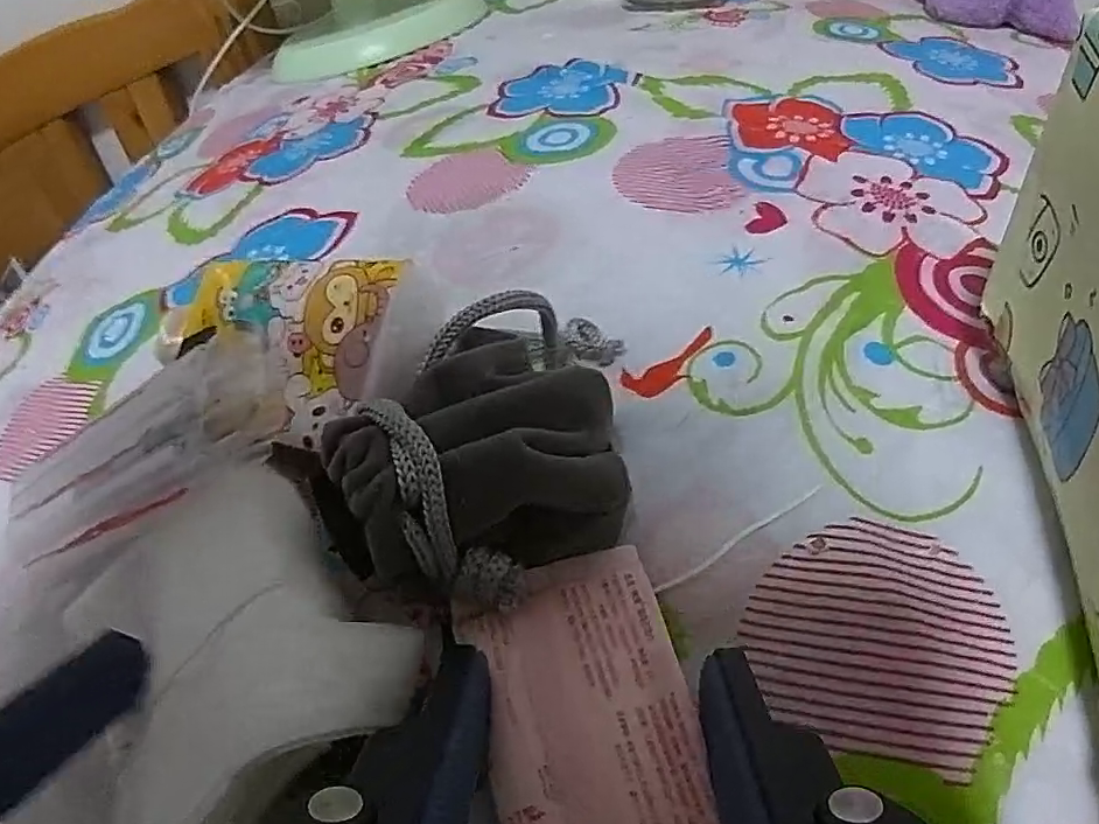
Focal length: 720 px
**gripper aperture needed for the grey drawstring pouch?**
59 millimetres

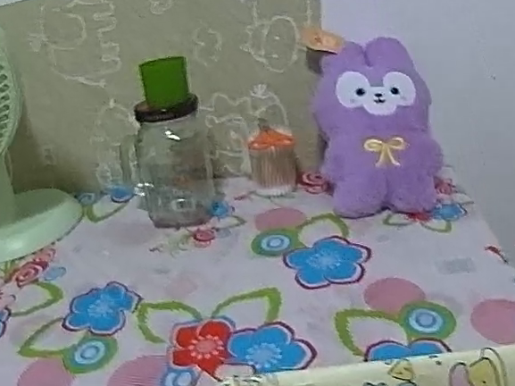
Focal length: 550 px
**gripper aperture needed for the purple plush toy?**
119 millimetres

